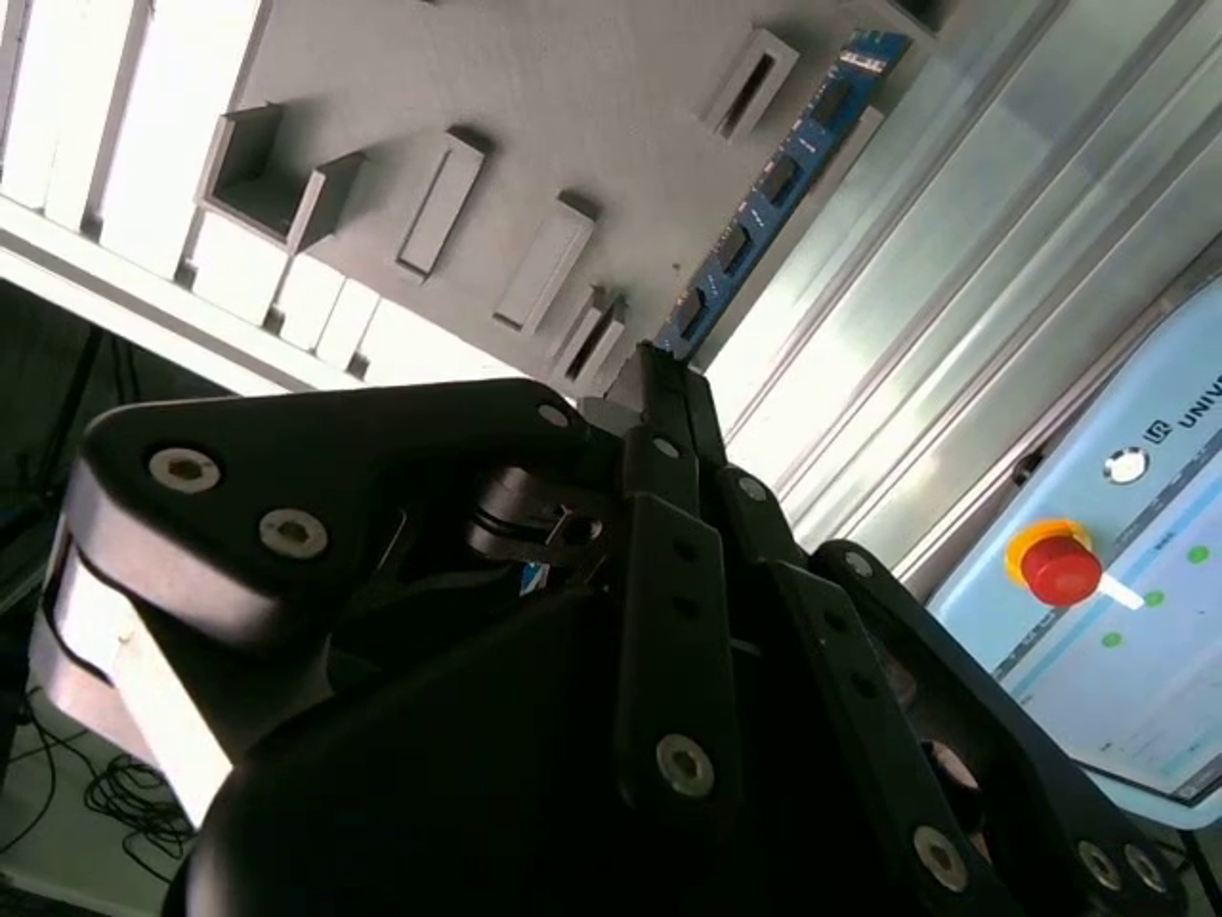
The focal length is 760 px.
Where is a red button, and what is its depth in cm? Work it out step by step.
Position in the image: (1062, 572)
Edge pixels: (1034, 544), (1087, 597)
Size in the image = sqrt((1087 - 1034)^2 + (597 - 544)^2) = 75 px
Real size ≈ 3.0 cm
Distance from the camera = focal length * real size / size in the image = 760 * 3.0 / 75 = 30.4 cm
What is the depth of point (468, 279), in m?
0.307
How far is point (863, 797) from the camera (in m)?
0.070
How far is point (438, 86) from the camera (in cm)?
27.3
